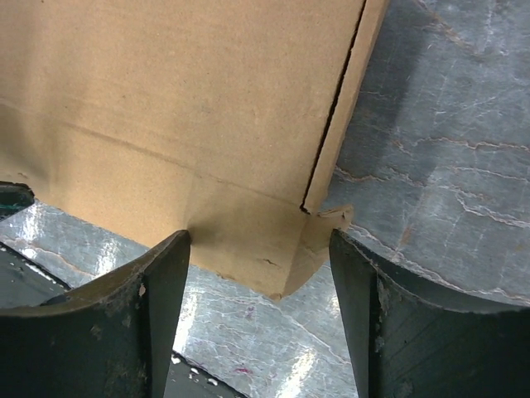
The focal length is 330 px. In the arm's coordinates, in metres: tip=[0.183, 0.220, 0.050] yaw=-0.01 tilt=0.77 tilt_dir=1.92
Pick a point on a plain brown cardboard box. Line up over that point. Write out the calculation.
Plain brown cardboard box: pixel (157, 118)
Where the gripper would land: (258, 239)
Gap right in the picture ≈ -0.040 m
Gap up in the picture ≈ 0.054 m
Picture right, in the arm's axes = (cos(yaw), sin(yaw)) = (cos(-0.01), sin(-0.01)) = (1.000, -0.010)
Picture up, in the arm's axes = (-sin(yaw), cos(yaw)) = (0.010, 1.000)
Move = gap right × picture right + gap up × picture up = -0.040 × (1.000, -0.010) + 0.054 × (0.010, 1.000) = (-0.039, 0.054) m
New position = tip + move = (0.183, 0.220) + (-0.039, 0.054) = (0.144, 0.274) m
Distance to move = √((-0.039)² + 0.054²) = 0.067 m
Lined up before the move (within 0.02 m)? 0.067 ≥ 0.02, so no
